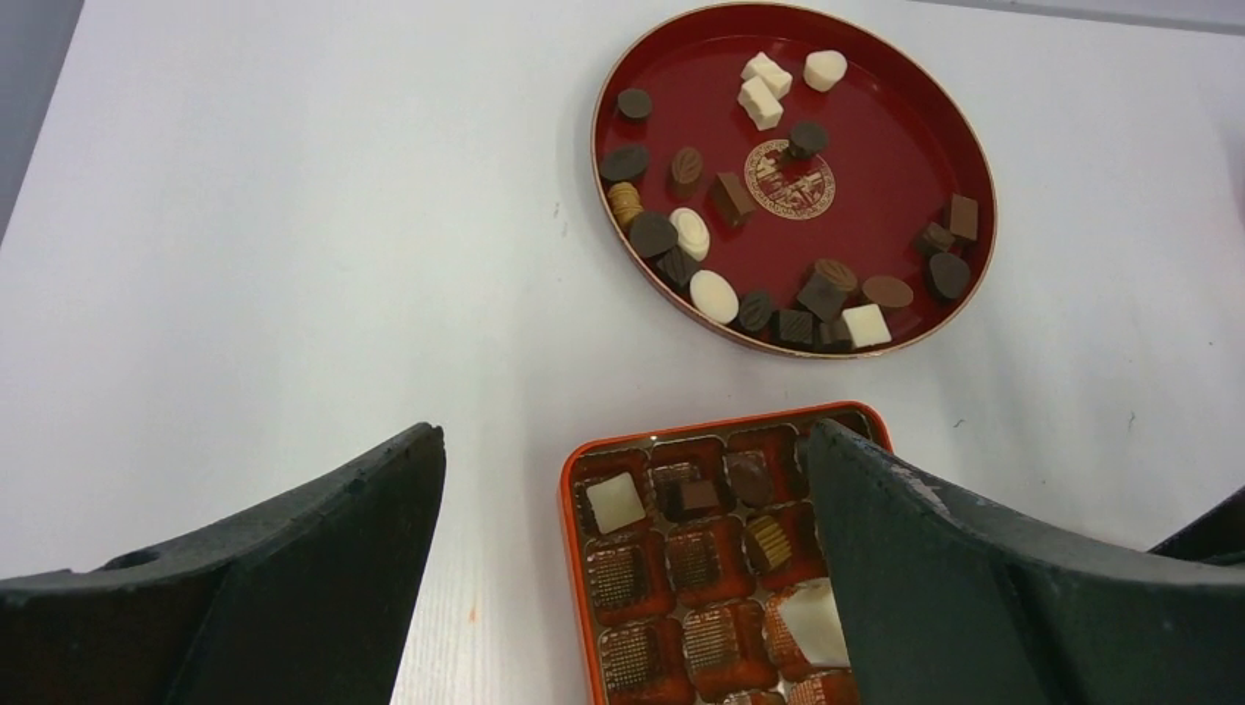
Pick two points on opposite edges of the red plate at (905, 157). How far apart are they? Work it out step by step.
Actual size ≈ 26.8 cm
Edges: (639, 181), (990, 181)
Size in pixels = 990 − 639 = 351 px
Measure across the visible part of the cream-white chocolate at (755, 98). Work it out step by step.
Actual size ≈ 3.9 cm
Edges: (745, 83), (775, 125)
Size in pixels = √((775 − 745)² + (125 − 83)²) = 52 px
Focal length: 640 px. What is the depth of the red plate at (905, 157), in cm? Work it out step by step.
Distance = focal length × actual size ÷ size in pixels = 640 × 26.8 ÷ 351 = 48.9 cm
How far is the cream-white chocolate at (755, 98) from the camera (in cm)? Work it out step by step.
Distance = focal length × actual size ÷ size in pixels = 640 × 3.9 ÷ 52 = 48.0 cm
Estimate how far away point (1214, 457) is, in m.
0.447
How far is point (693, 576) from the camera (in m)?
0.344
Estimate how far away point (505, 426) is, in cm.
37.9
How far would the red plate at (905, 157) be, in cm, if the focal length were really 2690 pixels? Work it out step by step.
Distance = focal length × actual size ÷ size in pixels = 2690 × 26.8 ÷ 351 = 205.4 cm
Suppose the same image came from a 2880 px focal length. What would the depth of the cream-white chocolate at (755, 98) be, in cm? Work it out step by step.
Distance = focal length × actual size ÷ size in pixels = 2880 × 3.9 ÷ 52 = 216.0 cm
